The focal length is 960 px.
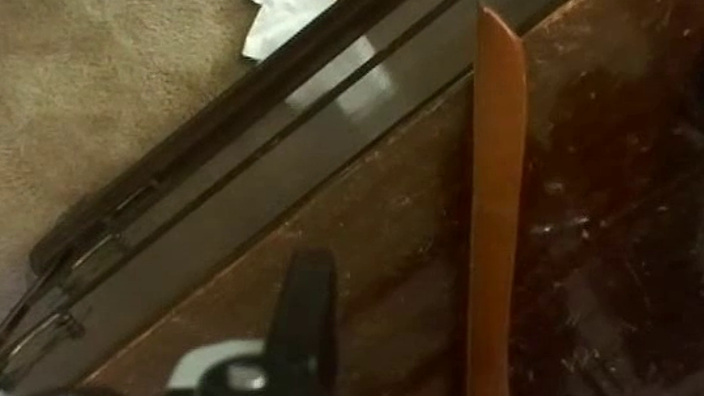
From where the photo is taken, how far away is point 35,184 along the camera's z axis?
1265 millimetres

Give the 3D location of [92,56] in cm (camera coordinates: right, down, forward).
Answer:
(-32.3, -17.7, 121.8)

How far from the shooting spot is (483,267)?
40.6 cm

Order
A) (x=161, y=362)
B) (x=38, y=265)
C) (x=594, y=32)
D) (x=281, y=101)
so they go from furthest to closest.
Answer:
(x=38, y=265), (x=281, y=101), (x=161, y=362), (x=594, y=32)

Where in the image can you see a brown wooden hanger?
(498,182)

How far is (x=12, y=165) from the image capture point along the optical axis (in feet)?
4.129

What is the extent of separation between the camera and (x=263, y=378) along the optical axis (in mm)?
117

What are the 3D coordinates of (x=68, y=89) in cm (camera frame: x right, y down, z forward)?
(-35.4, -13.7, 123.0)

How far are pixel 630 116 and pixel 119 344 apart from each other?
0.244 meters

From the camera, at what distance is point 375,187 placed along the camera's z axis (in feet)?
1.332

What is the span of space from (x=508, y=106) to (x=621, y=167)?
0.202 ft

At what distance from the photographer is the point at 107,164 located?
1258mm

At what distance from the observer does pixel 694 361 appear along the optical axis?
433mm

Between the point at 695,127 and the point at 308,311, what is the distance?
0.309 m

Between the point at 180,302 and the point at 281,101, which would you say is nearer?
the point at 180,302

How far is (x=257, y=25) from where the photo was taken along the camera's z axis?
1.192 m

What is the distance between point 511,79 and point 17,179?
3.321ft

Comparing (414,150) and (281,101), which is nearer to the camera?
(414,150)
